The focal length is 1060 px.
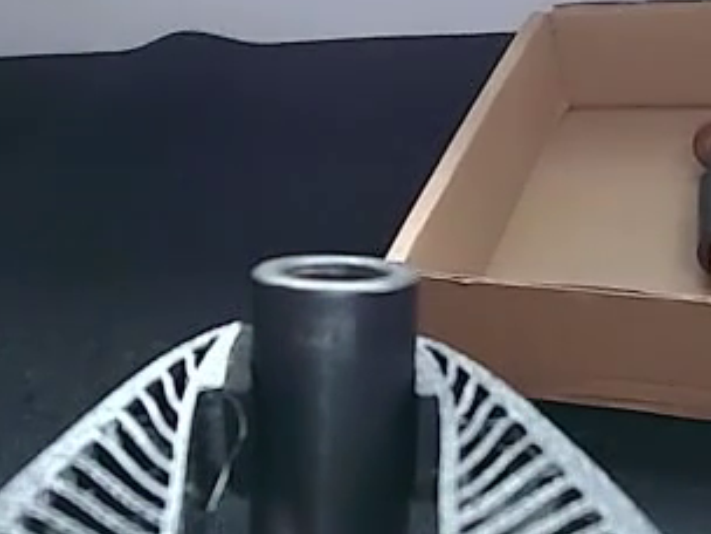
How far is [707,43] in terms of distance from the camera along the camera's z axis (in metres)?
0.373

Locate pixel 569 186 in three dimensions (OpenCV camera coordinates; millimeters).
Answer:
(73, -28, 364)

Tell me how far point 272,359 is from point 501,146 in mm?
238

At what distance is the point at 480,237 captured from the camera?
331mm

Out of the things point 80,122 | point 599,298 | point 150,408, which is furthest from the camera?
point 80,122

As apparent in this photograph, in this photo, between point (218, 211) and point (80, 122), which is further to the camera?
point (80, 122)

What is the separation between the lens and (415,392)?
12.5 cm

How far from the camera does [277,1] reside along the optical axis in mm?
531

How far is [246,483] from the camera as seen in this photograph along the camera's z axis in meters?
0.128

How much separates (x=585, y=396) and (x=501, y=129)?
10.5 centimetres

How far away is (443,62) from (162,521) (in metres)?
0.395

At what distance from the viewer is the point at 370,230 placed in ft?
1.218

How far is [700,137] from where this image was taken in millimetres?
349

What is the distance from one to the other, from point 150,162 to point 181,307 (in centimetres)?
12.1

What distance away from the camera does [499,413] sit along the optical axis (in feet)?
0.386

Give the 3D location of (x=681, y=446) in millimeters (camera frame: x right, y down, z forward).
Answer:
(78, 42, 258)

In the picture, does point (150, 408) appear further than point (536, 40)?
No

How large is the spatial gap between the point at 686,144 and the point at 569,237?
0.065 metres

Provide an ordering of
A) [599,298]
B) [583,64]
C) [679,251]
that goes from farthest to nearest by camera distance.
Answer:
[583,64] > [679,251] > [599,298]

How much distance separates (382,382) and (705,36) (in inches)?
11.59

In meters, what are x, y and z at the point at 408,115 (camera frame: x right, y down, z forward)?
(0.022, -0.063, 0.438)

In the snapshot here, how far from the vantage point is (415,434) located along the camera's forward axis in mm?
125

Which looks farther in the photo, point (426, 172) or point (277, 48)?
point (277, 48)
